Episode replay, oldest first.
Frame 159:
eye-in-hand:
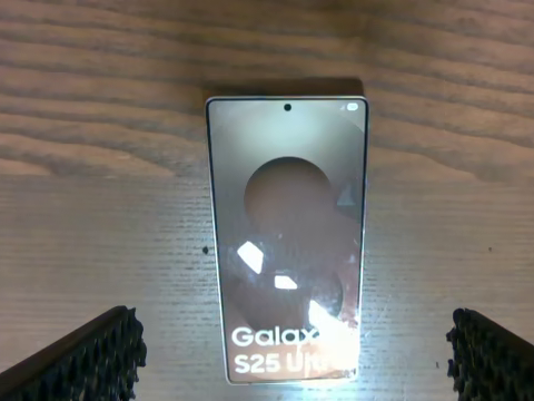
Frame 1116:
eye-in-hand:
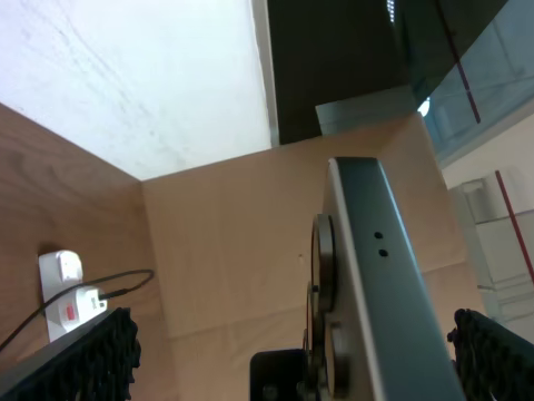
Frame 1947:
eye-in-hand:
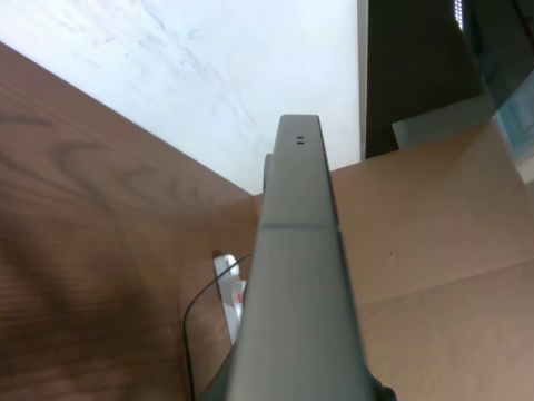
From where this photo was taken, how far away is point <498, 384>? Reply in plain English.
Estimated at 88.1cm.
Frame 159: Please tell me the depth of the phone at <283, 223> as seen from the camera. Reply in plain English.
It's about 18.8cm away.
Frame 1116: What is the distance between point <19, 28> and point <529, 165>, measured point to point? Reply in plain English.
roughly 288.9cm
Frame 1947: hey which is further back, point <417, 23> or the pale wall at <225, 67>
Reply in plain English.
That's point <417, 23>.
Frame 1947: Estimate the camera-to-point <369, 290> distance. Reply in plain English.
Approximately 101.2cm.
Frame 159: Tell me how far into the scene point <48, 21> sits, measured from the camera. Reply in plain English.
The camera is 16.7cm from point <48, 21>.
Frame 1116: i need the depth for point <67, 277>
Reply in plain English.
Looks like 52.0cm.
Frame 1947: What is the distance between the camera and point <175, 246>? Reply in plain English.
Maybe 58.9cm.
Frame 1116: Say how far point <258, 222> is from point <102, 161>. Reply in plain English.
My estimate is 37.1cm.
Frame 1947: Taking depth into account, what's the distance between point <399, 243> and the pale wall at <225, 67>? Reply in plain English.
approx 73.7cm
